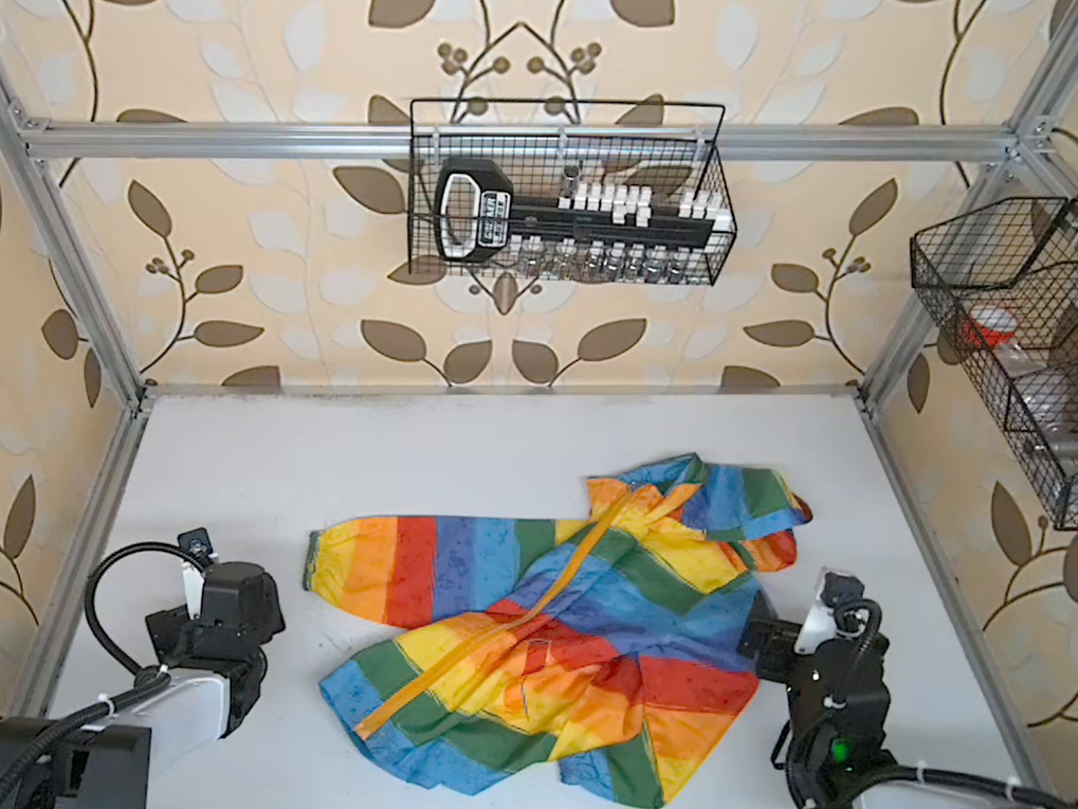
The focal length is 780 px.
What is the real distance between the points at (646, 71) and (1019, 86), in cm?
43.1
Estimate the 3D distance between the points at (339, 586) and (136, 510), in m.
0.336
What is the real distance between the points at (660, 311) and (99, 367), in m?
0.851
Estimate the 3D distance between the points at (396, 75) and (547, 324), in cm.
41.7
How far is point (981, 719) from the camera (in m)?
0.904
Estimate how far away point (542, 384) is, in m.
1.257
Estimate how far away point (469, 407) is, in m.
1.218
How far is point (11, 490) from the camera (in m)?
0.969
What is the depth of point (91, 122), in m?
0.934
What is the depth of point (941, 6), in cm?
82.8
